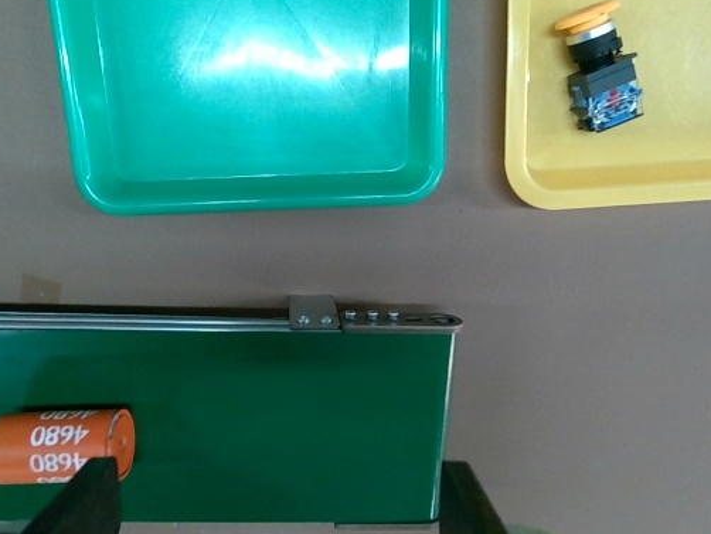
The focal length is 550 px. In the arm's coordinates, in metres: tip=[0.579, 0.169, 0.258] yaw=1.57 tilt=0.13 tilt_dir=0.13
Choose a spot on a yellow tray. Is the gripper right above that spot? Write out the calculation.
Yellow tray: at (693, 14)
Going straight down, the gripper lands at: (296, 270)
Error right in the image ≈ 0.277 m
Error up in the image ≈ 0.178 m
Image right, in the arm's axes = (cos(yaw), sin(yaw)) = (cos(1.57), sin(1.57)) = (0.001, 1.000)
Image up, in the arm's axes = (-sin(yaw), cos(yaw)) = (-1.000, 0.001)
Move = error right × image right + error up × image up = 0.277 × (0.001, 1.000) + 0.178 × (-1.000, 0.001) = (-0.178, 0.277) m
Target = tip + move = (0.579, 0.169) + (-0.178, 0.277) = (0.401, 0.446) m
Distance to move = √((-0.178)² + 0.277²) = 0.329 m
Lined up (within 0.02 m)? 0.329 ≥ 0.02, so no
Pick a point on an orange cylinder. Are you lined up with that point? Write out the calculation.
Orange cylinder: at (44, 446)
Going straight down, the gripper lands at: (296, 270)
Error right in the image ≈ -0.159 m
Error up in the image ≈ -0.087 m
Image right, in the arm's axes = (cos(yaw), sin(yaw)) = (cos(1.57), sin(1.57)) = (0.001, 1.000)
Image up, in the arm's axes = (-sin(yaw), cos(yaw)) = (-1.000, 0.001)
Move = error right × image right + error up × image up = -0.159 × (0.001, 1.000) + (-0.087) × (-1.000, 0.001) = (0.087, -0.159) m
Target = tip + move = (0.579, 0.169) + (0.087, -0.159) = (0.666, 0.010) m
Distance to move = √(0.087² + (-0.159)²) = 0.181 m
Lined up (within 0.02 m)? 0.181 ≥ 0.02, so no
